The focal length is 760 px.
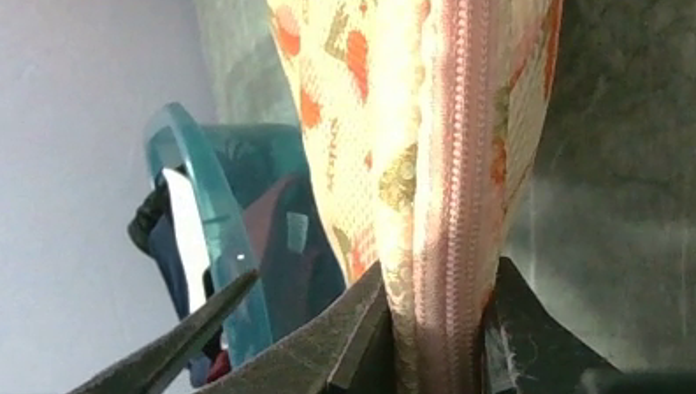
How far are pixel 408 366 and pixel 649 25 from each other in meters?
0.122

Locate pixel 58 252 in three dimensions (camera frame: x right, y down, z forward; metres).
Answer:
(-0.287, 0.055, 0.831)

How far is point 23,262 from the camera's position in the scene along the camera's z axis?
0.823 m

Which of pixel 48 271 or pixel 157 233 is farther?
pixel 48 271

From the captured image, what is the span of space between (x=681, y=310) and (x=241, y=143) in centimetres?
36.1

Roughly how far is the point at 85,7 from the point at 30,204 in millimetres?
210

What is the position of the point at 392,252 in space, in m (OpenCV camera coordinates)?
(0.007, 0.008, 0.112)

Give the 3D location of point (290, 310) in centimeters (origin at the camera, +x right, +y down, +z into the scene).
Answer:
(-3.4, 7.3, 50.7)

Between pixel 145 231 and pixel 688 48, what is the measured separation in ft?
2.096

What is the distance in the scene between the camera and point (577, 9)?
0.216m

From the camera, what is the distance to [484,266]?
111 mm

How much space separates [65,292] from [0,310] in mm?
59

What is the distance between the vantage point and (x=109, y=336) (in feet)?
2.767

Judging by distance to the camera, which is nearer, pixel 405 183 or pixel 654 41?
pixel 405 183

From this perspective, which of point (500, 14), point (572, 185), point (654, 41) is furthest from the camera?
point (572, 185)

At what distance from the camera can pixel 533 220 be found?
0.266m

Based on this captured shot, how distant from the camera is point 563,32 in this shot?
0.736 feet

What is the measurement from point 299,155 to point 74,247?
40.0 centimetres

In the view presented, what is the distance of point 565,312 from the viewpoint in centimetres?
25.8

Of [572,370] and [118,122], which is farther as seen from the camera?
[118,122]

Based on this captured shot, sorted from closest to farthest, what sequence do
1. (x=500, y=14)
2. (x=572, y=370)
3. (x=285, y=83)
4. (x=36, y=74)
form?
(x=572, y=370) < (x=500, y=14) < (x=285, y=83) < (x=36, y=74)

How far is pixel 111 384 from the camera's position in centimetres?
25.7

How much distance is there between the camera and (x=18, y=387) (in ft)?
2.688
